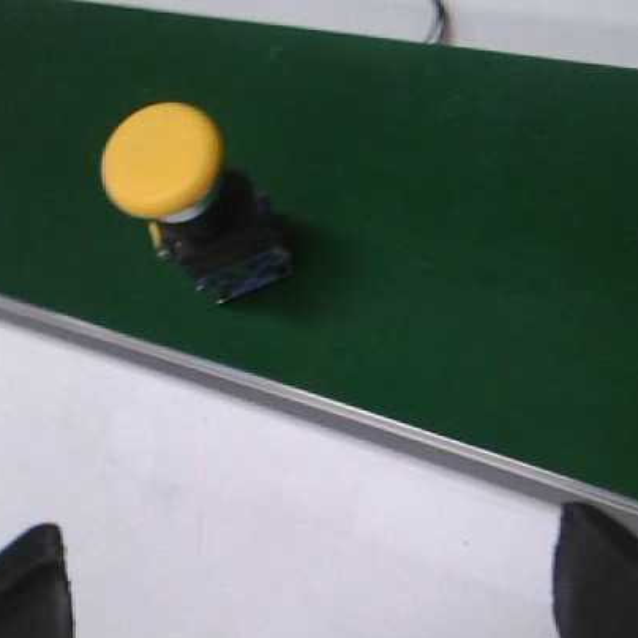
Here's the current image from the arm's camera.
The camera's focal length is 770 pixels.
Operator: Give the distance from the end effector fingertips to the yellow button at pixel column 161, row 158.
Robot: Something like 13.9 cm.
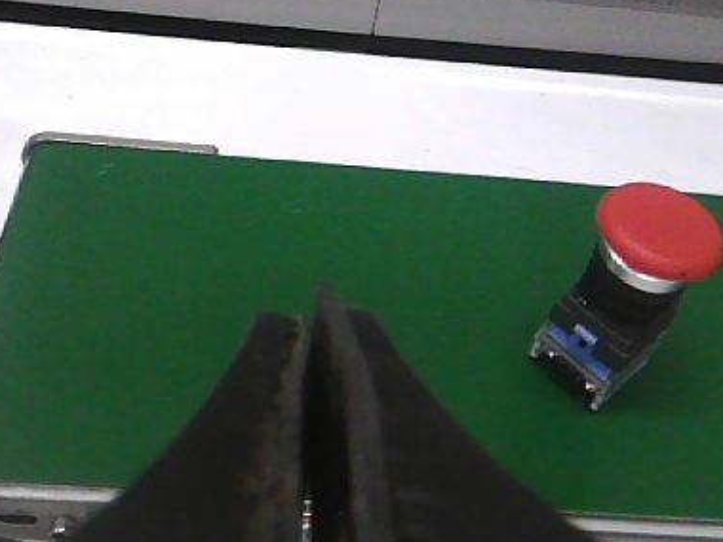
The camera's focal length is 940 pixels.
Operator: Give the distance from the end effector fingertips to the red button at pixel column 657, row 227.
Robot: Something like 21.1 cm.
